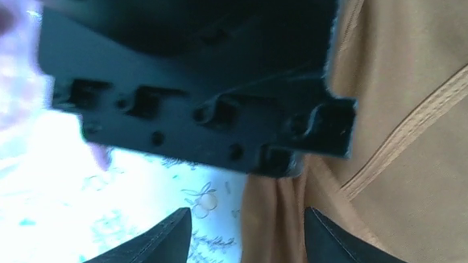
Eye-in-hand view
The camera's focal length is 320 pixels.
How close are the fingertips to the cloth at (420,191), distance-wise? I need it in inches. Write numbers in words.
Four inches
